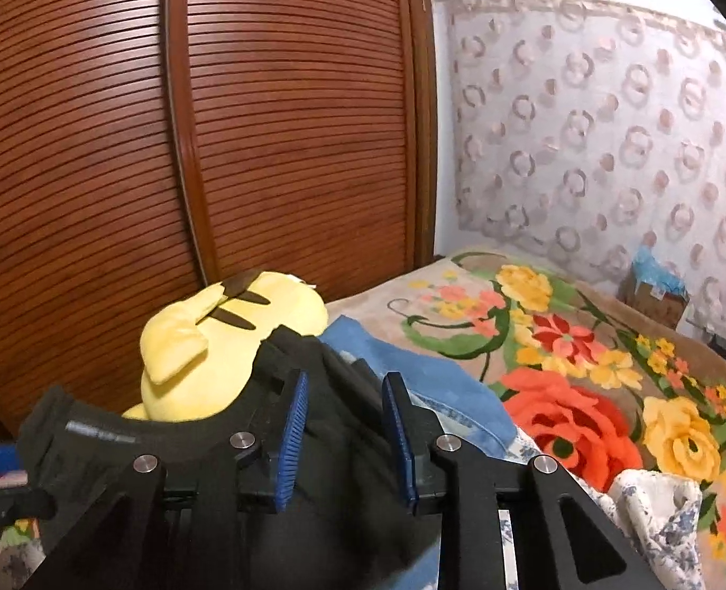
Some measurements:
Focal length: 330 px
Say which is more distant from the camera: the spot at (285, 352) or the black pants at pixel (342, 506).
Options: the spot at (285, 352) | the black pants at pixel (342, 506)
the spot at (285, 352)
What depth does the camera see the spot at (431, 303) at?
Options: 415 mm | 903 mm
903 mm
Which has more distance from the camera: the spot at (421, 319) or the spot at (178, 234)?
Options: the spot at (421, 319) | the spot at (178, 234)
the spot at (421, 319)
Depth check: is the spot at (184, 387) in front of the floral blanket at pixel (590, 384) from the camera's point of view?
Options: No | Yes
Yes
The spot at (80, 299): less than 800 mm from camera?
Options: No | Yes
Yes
How far is the spot at (530, 426) from where the picture was taken?
Options: 883 mm | 356 mm | 226 mm | 561 mm
561 mm
